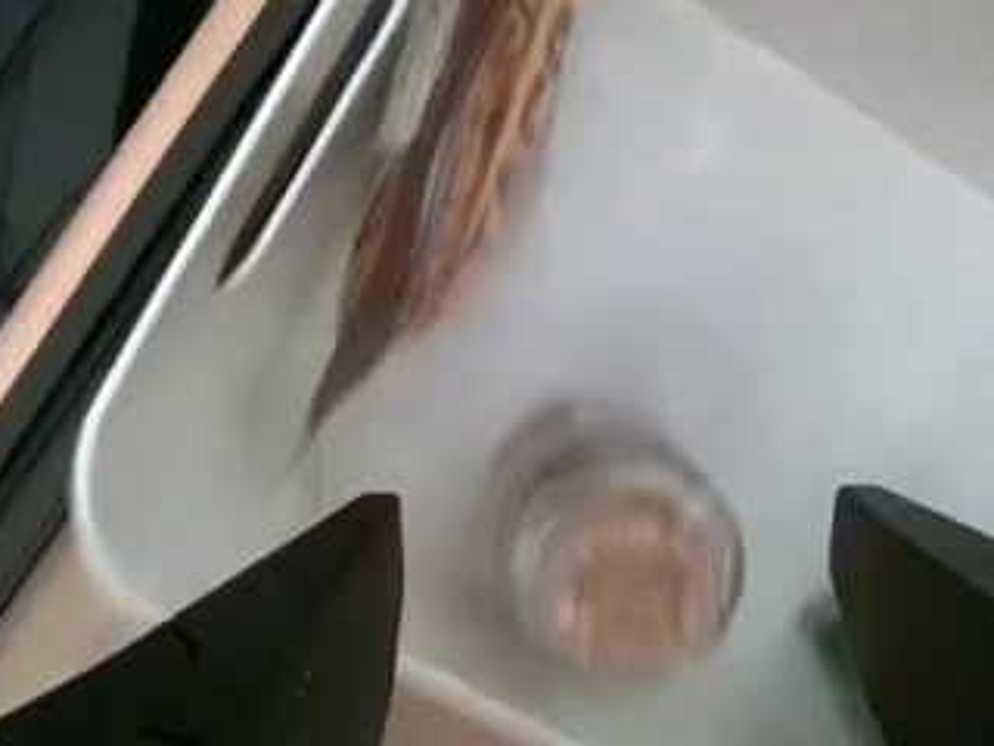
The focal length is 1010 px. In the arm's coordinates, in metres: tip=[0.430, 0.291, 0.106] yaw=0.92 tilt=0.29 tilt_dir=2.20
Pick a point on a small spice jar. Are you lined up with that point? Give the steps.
Small spice jar: pixel (610, 533)
Where the gripper would land: (562, 455)
Offset right in the picture ≈ 0.007 m
Offset up in the picture ≈ -0.011 m
Picture right, in the arm's axes = (cos(yaw), sin(yaw)) = (cos(0.92), sin(0.92)) = (0.606, 0.796)
Picture up, in the arm's axes = (-sin(yaw), cos(yaw)) = (-0.796, 0.606)
Move = offset right × picture right + offset up × picture up = 0.007 × (0.606, 0.796) + (-0.011) × (-0.796, 0.606) = (0.013, -0.001) m
Goal = tip + move = (0.430, 0.291) + (0.013, -0.001) = (0.443, 0.290) m
Length of the move = √(0.013² + (-0.001)²) = 0.013 m
Lined up (within 0.02 m)? 0.013 < 0.02, so yes
